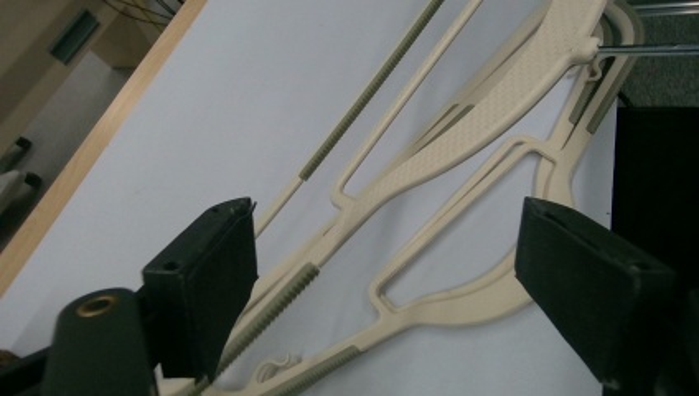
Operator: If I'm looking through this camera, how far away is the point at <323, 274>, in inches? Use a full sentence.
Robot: The distance between the lens and the point at <323, 274> is 9.9 inches.
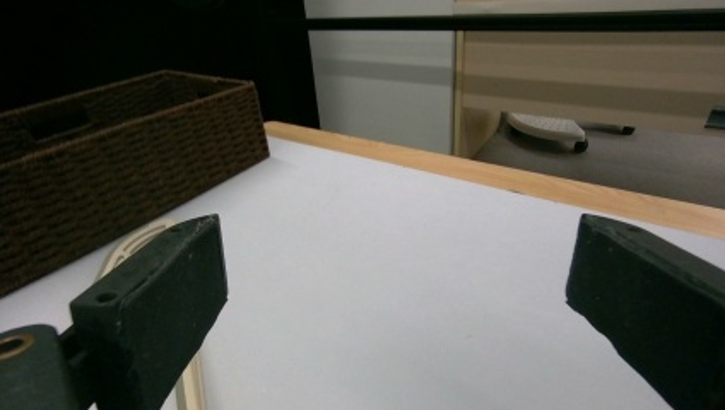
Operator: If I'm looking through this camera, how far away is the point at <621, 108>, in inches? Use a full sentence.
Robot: The distance between the lens and the point at <621, 108> is 47.5 inches.
